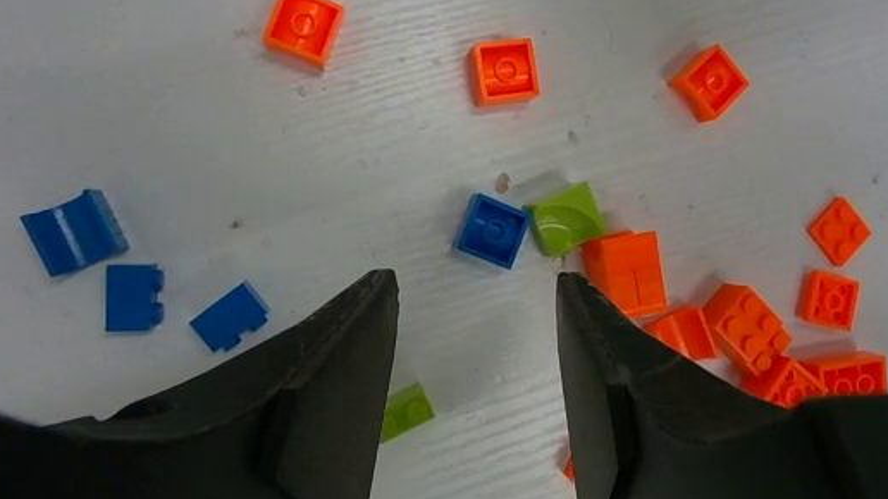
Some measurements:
Question: Were this image turned on its side clockwise, would the small yellow-green plastic cube @ (567,219) be shown above or below the blue lego @ (238,314)?
Answer: below

Question: If the image is cropped to the columns between its left edge and the blue lego @ (238,314)'s center, is the small yellow-green plastic cube @ (567,219)'s center inside the crop?
Answer: no

Question: Which of the small blue plastic brick @ (73,236) or the blue lego @ (238,314) has the larger y coordinate if y increases downward in the image?
Answer: the blue lego

